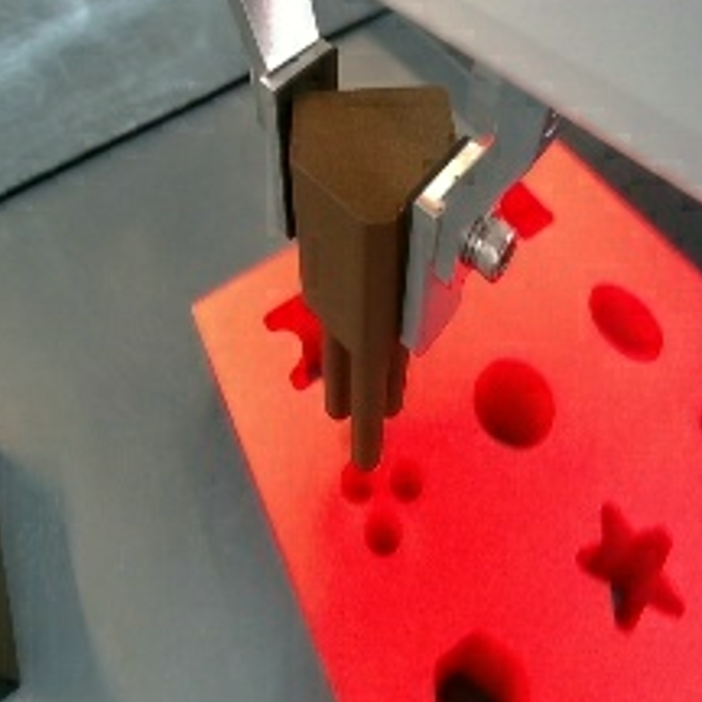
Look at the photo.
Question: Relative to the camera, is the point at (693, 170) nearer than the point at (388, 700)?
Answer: yes

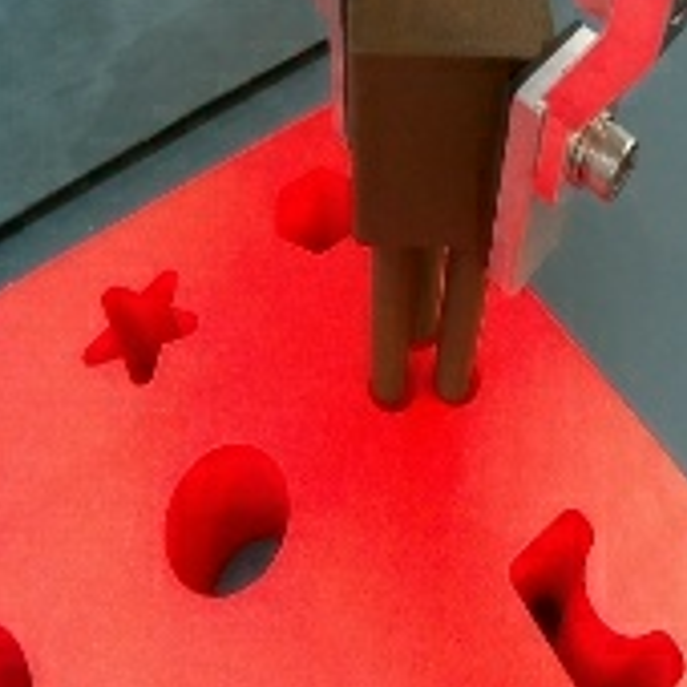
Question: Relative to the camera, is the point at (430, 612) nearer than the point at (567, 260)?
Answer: yes

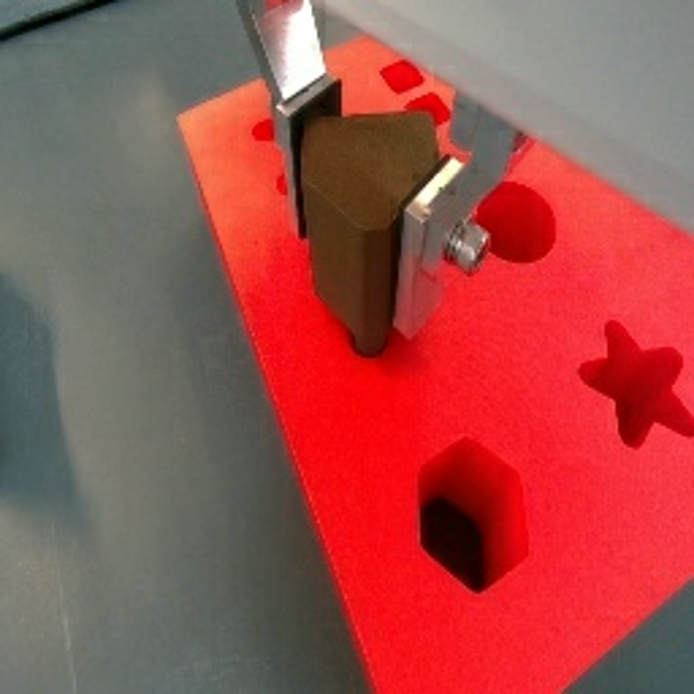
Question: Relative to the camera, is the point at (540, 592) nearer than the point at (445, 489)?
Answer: yes

